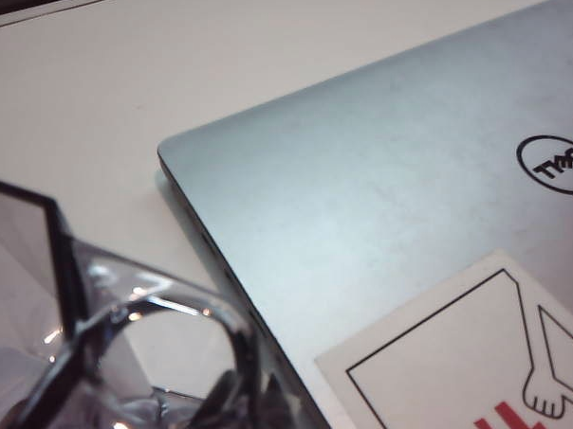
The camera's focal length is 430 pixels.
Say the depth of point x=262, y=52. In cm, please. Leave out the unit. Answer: 29.6
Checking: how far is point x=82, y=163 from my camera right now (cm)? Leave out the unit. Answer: 22.8
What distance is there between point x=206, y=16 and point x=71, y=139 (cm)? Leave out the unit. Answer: 14.7
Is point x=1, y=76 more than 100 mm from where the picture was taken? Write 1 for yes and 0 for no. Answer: 1
